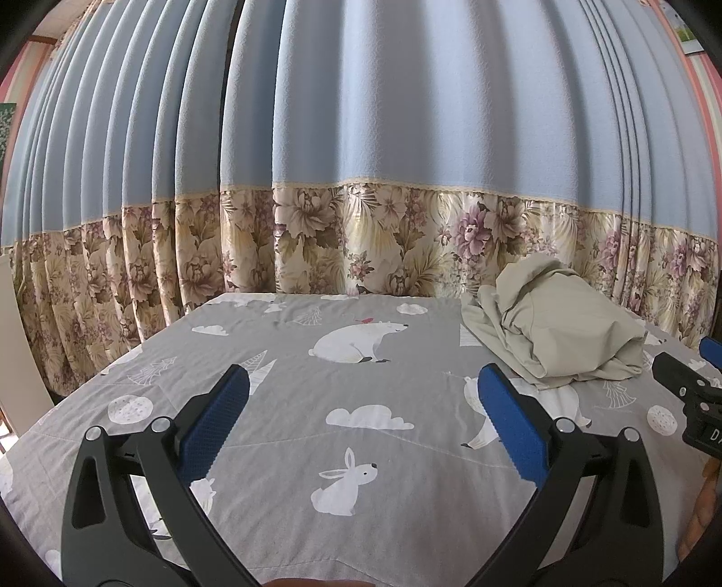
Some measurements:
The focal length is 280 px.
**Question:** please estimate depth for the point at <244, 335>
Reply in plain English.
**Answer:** Looks like 40.1 cm.

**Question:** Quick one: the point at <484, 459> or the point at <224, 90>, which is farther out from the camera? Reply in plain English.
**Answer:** The point at <224, 90> is the more distant one.

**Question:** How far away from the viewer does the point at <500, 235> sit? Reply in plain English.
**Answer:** About 63.0 cm from the camera.

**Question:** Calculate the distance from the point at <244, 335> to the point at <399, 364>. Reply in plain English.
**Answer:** Close to 23.6 cm.

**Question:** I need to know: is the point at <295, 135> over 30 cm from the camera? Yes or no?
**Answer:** yes

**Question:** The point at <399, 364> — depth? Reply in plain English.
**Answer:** Roughly 33.4 cm.

